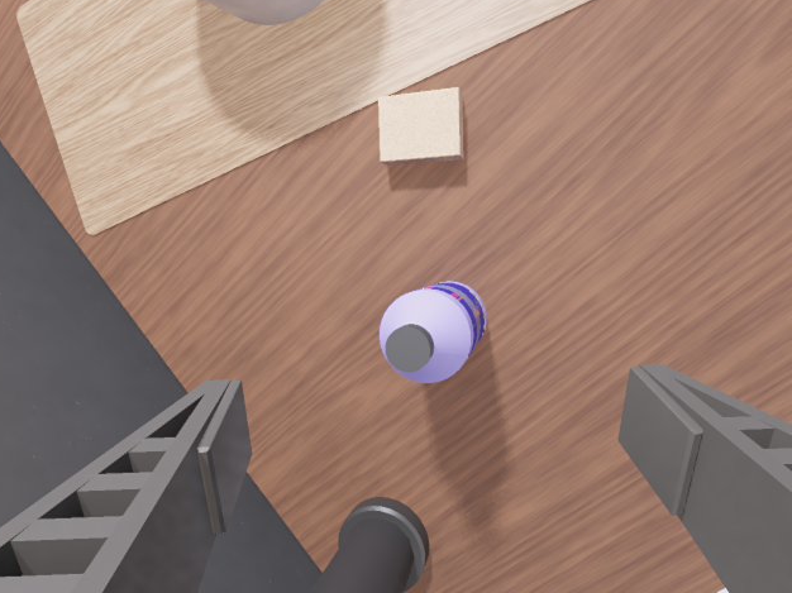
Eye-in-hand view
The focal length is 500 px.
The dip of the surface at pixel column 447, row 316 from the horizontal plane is 56°.
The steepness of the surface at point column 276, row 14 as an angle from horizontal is 83°.
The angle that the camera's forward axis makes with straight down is 17°.
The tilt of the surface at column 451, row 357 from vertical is 34°.
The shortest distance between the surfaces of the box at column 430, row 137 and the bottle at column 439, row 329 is 0.112m.
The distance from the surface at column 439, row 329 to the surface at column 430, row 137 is 0.191m.
